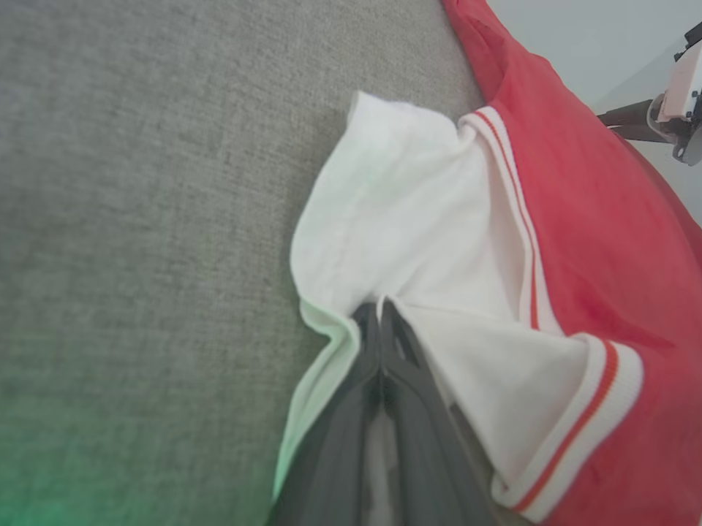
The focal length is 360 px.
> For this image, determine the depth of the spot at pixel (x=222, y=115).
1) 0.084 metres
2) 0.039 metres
1) 0.084 metres
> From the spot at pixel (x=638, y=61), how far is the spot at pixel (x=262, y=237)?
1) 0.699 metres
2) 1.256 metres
1) 0.699 metres
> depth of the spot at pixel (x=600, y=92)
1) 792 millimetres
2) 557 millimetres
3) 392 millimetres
2) 557 millimetres
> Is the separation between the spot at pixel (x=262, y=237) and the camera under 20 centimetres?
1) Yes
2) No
1) Yes
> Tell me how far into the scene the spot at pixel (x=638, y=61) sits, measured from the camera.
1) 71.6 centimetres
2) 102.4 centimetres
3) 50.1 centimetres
3) 50.1 centimetres
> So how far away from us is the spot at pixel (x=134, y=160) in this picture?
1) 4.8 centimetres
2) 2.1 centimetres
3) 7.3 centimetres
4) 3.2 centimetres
3) 7.3 centimetres
